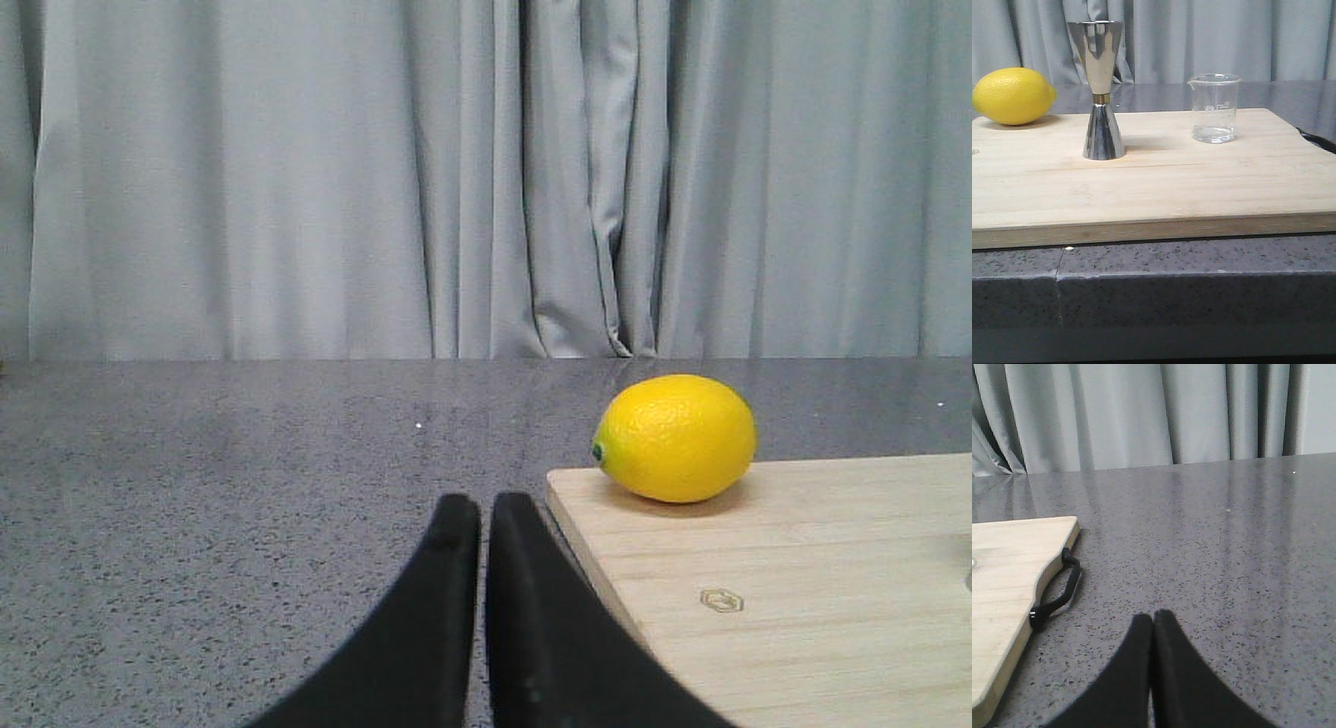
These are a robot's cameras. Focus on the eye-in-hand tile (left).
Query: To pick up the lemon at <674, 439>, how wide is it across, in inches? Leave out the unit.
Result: 3.1
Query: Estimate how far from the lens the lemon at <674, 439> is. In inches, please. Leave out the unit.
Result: 14.3
